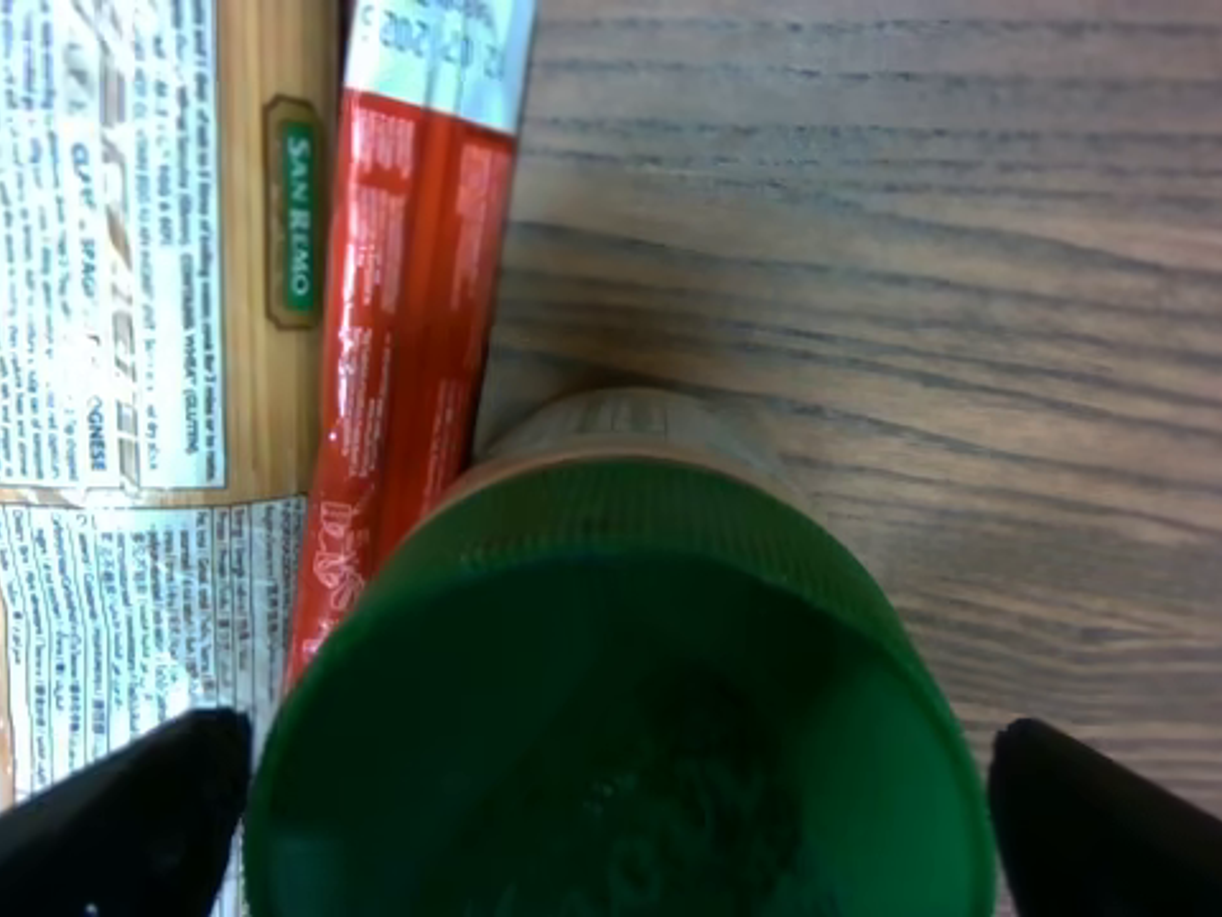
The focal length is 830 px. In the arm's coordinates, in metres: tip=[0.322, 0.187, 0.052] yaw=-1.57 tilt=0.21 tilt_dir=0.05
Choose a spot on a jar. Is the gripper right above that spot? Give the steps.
Jar: at (612, 714)
Going straight down, the gripper lands at: (614, 758)
Error right in the image ≈ 0.000 m
Error up in the image ≈ 0.019 m
Image right, in the arm's axes = (cos(yaw), sin(yaw)) = (cos(-1.57), sin(-1.57)) = (0.001, -1.000)
Image up, in the arm's axes = (-sin(yaw), cos(yaw)) = (1.000, 0.001)
Move = error right × image right + error up × image up = 0.000 × (0.001, -1.000) + 0.019 × (1.000, 0.001) = (0.019, 0.000) m
Goal = tip + move = (0.322, 0.187) + (0.019, 0.000) = (0.341, 0.187) m
Distance to move = √(0.019² + 0.000²) = 0.019 m
Lined up (within 0.02 m)? 0.019 < 0.02, so yes
